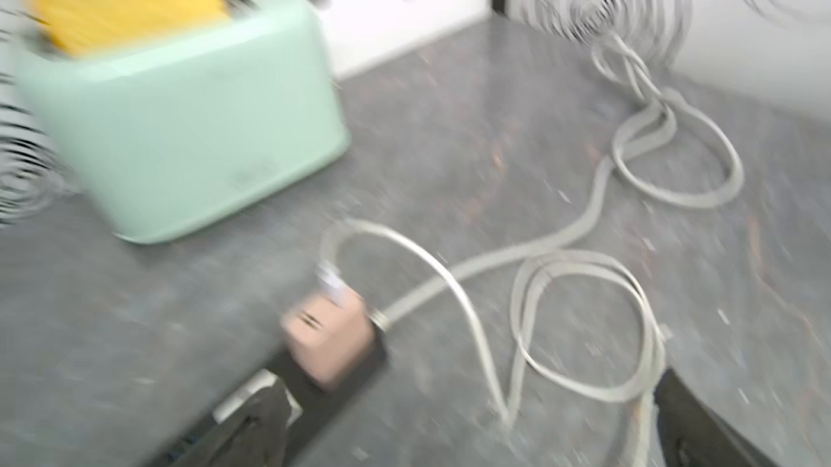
camera depth of the adapter at (330, 342): 23 cm.
the adapter at (330, 342) left-right offset: 8 cm to the left.
